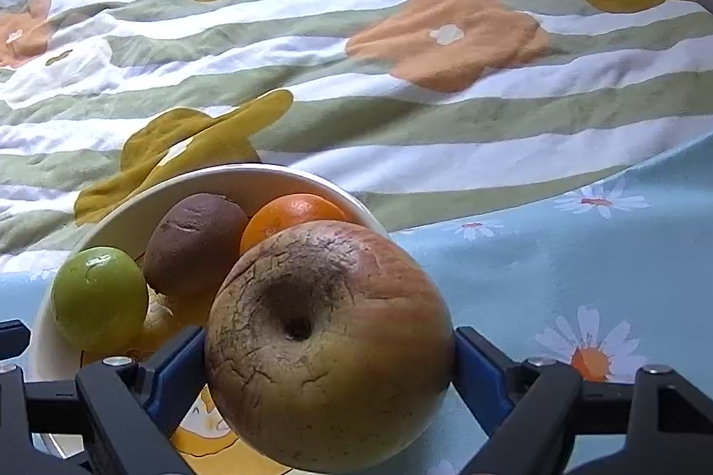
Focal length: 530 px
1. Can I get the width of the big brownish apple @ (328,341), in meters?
0.059 meters
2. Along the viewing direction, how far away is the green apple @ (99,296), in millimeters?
241 millimeters
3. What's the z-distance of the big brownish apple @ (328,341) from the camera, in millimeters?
109 millimeters
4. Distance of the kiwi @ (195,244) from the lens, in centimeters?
26.5 centimeters
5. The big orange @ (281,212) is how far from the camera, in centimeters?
25.2 centimeters
